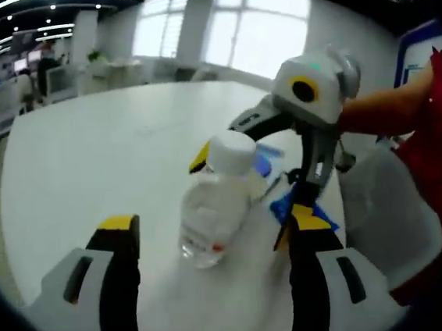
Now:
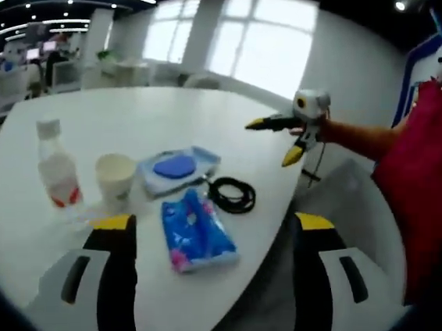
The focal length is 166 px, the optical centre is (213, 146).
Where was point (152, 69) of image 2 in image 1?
[148, 66]
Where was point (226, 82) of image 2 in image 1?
[223, 72]
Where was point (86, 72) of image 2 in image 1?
[79, 76]
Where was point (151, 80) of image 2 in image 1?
[150, 78]
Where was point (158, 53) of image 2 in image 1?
[150, 49]
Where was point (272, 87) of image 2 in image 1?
[272, 74]
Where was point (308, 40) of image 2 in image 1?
[304, 26]
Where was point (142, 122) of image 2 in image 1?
[185, 123]
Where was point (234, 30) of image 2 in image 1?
[228, 20]
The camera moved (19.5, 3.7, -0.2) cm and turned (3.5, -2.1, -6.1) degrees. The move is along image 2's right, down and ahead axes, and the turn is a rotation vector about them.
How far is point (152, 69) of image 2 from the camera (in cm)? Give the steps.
Same point in image 1: (148, 66)
Lens distortion: too large to triangulate
Depth by eye ≈ 251.4 cm
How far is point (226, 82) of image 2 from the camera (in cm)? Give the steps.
Same point in image 1: (223, 72)
Lens distortion: too large to triangulate
Depth by eye ≈ 272.4 cm
